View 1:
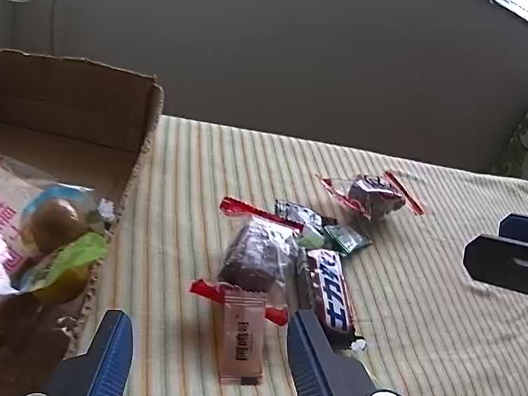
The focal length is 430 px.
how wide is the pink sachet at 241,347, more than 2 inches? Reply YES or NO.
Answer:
NO
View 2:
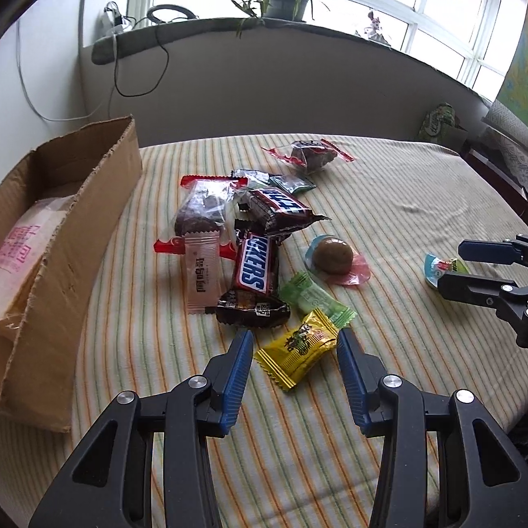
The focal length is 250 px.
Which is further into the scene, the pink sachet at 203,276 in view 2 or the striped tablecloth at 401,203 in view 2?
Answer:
the striped tablecloth
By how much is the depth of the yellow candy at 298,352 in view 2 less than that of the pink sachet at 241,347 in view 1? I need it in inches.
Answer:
3.4 inches
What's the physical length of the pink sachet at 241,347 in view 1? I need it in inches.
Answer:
1.9 inches
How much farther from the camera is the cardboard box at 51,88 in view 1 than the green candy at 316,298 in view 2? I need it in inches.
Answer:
5.7 inches
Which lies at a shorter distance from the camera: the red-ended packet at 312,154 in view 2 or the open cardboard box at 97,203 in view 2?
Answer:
the open cardboard box
